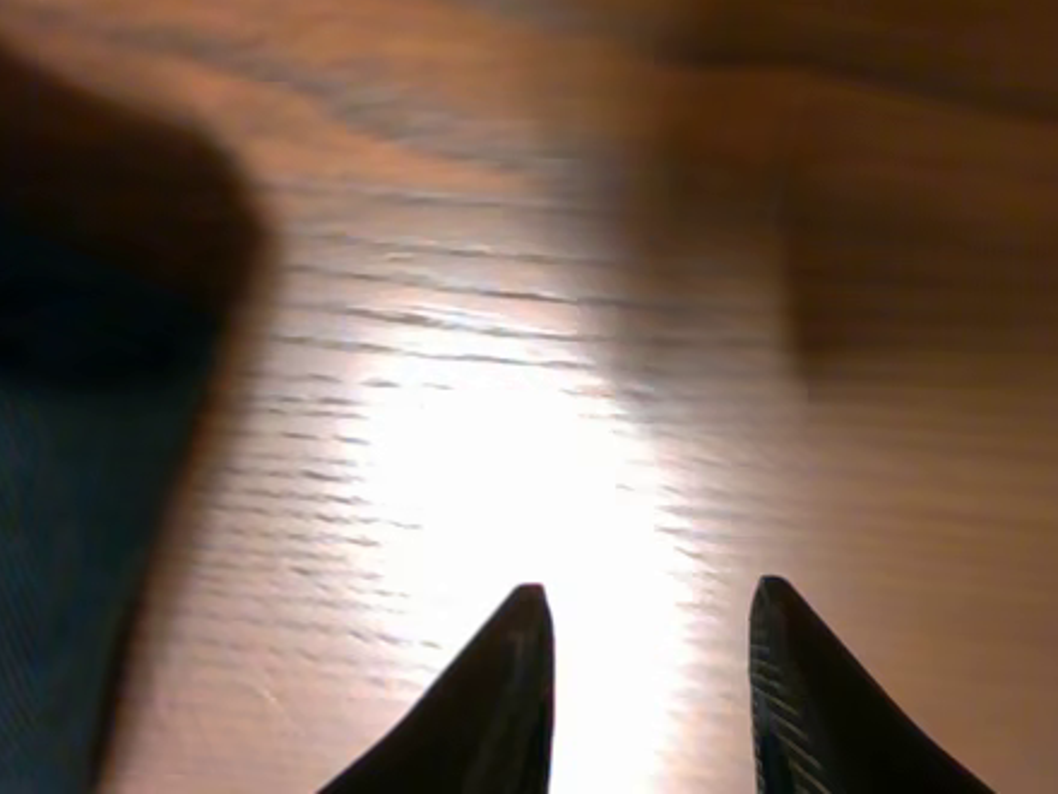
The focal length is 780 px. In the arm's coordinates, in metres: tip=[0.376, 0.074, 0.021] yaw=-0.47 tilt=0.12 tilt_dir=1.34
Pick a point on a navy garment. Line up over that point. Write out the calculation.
Navy garment: pixel (46, 352)
Going straight down, the gripper lands at: (653, 507)
Error right in the image ≈ -0.096 m
Error up in the image ≈ 0.024 m
Image right, in the arm's axes = (cos(yaw), sin(yaw)) = (cos(-0.47), sin(-0.47)) = (0.892, -0.453)
Image up, in the arm's axes = (-sin(yaw), cos(yaw)) = (0.453, 0.892)
Move = error right * image right + error up * image up = -0.096 * (0.892, -0.453) + 0.024 * (0.453, 0.892) = (-0.075, 0.065) m
Target = tip + move = (0.376, 0.074) + (-0.075, 0.065) = (0.301, 0.139) m
Distance to move = sqrt((-0.075)^2 + 0.065^2) = 0.099 m
Lined up to begin with (within 0.02 m)? 0.099 >= 0.02, so no
